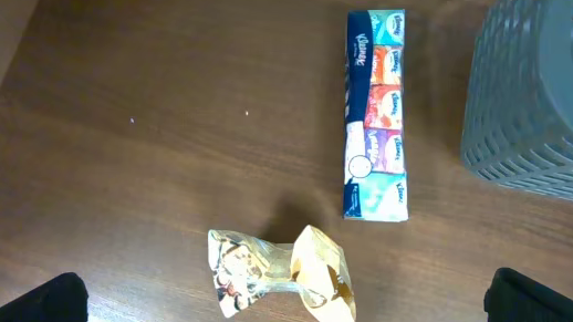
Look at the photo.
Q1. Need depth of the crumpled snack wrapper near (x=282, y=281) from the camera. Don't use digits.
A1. Sixteen inches

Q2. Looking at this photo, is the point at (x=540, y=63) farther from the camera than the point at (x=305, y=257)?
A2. No

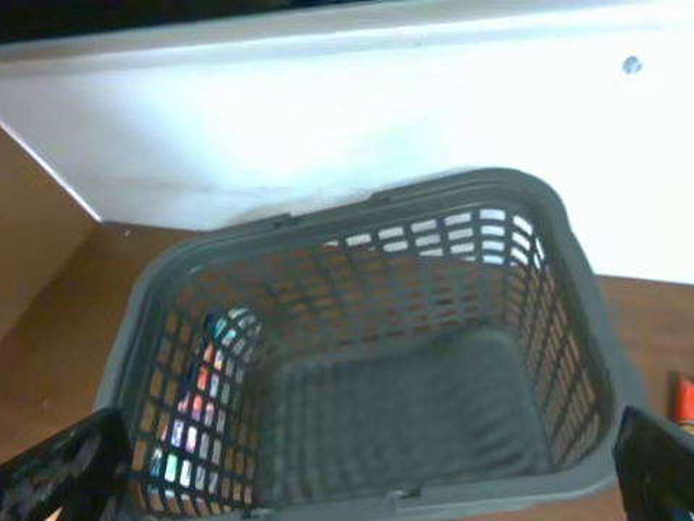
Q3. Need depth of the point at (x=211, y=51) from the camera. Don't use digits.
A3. Twenty-four inches

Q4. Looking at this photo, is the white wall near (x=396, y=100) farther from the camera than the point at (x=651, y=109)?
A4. Yes

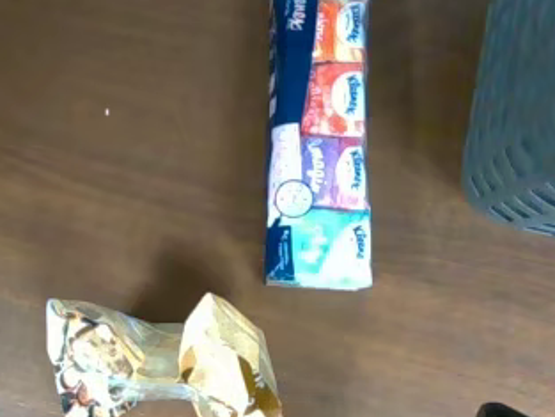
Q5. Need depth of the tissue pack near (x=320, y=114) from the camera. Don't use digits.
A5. Seventeen inches

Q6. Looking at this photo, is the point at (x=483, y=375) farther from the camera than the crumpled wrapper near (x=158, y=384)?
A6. Yes

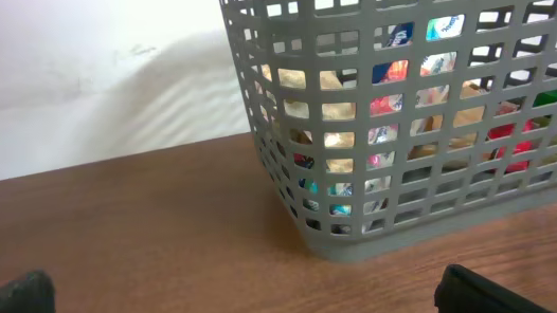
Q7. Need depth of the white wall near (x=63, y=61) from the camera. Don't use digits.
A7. Twenty inches

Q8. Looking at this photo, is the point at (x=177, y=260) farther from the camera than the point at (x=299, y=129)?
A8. Yes

